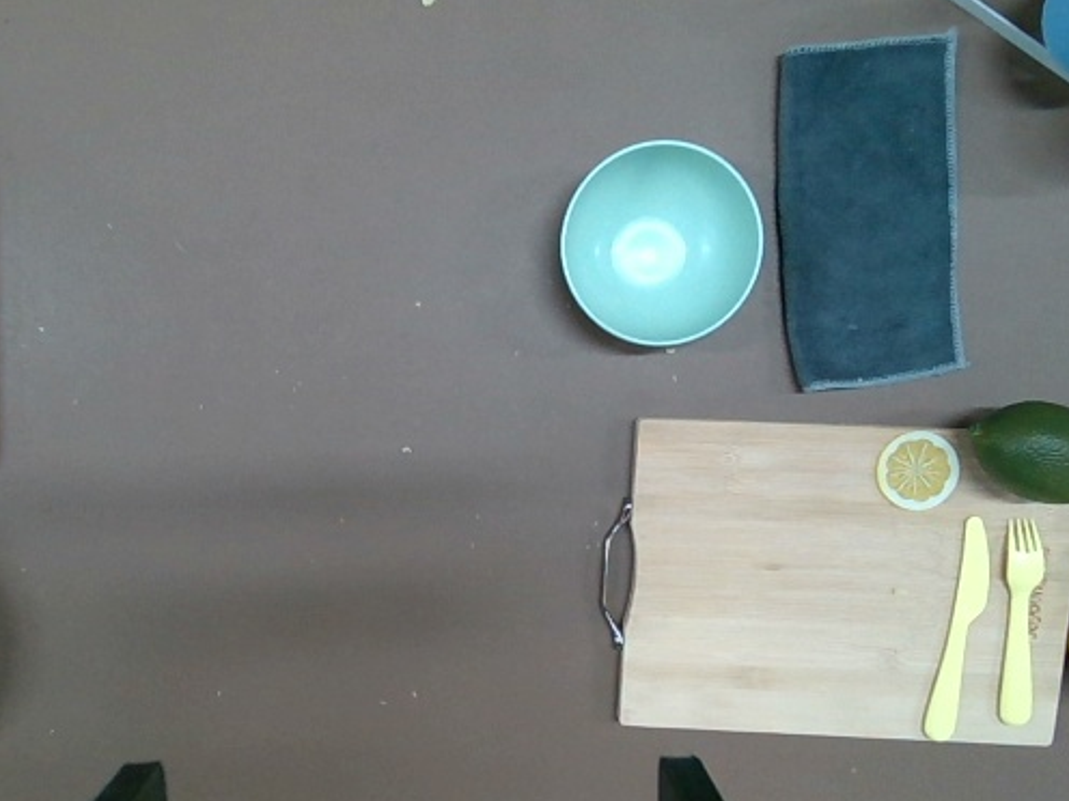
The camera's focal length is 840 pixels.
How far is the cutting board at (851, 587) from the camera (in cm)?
64.4
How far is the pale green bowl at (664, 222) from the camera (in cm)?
55.2
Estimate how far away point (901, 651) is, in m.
0.624
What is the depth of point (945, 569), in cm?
61.4
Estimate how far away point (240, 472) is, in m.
0.641
